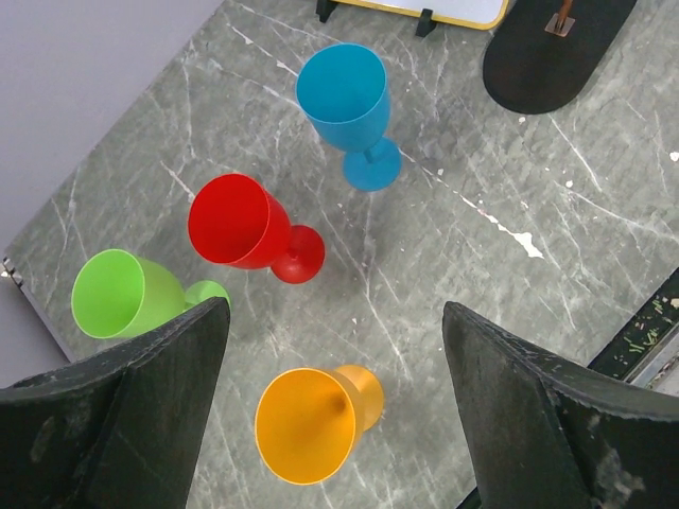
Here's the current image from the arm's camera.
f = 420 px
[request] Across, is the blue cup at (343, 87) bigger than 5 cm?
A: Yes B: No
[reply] A
